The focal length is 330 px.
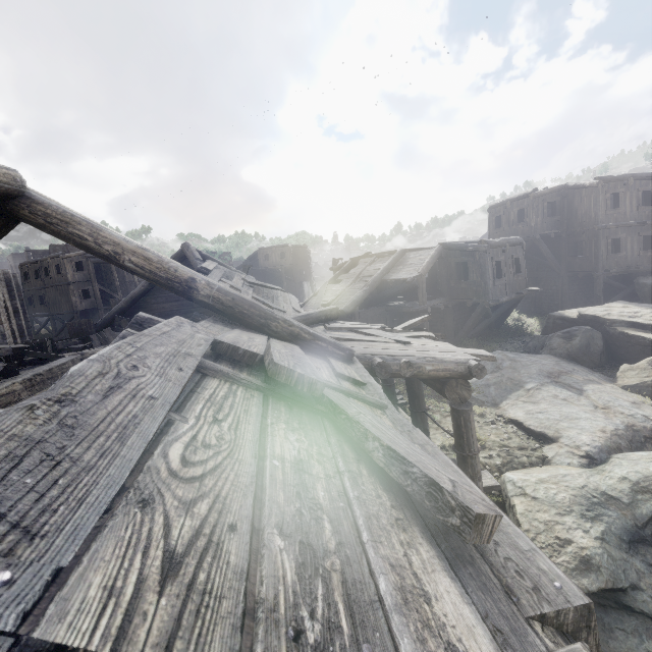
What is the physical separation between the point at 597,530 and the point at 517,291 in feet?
48.4

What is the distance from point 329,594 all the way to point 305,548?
0.16 metres

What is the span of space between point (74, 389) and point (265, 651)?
1092 mm

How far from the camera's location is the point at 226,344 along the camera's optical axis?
2836 millimetres

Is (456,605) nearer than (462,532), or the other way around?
(456,605)

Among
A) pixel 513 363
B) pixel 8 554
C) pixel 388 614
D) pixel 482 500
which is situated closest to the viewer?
pixel 8 554

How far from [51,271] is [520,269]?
137 feet

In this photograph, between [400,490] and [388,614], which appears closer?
[388,614]

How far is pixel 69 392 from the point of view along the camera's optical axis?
1.23m

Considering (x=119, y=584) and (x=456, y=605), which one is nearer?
(x=119, y=584)

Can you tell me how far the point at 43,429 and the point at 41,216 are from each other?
4557mm

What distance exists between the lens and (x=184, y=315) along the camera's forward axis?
13664 millimetres

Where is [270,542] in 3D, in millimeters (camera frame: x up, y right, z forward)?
(-725, -186, 1092)

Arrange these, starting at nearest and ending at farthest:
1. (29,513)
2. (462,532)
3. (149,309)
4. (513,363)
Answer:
1. (29,513)
2. (462,532)
3. (513,363)
4. (149,309)

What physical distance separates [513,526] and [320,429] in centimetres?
123

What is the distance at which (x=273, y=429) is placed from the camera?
1.90 m

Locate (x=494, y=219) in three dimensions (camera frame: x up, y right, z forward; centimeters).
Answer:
(834, 1321, 2555)

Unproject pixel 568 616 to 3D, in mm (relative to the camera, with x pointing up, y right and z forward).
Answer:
(-1214, 1014, 1360)

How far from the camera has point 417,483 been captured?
5.56ft

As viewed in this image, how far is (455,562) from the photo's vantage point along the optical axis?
4.82ft

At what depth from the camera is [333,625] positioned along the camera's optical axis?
3.00ft

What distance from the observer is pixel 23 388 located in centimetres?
665

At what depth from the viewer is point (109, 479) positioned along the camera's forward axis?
3.29 ft
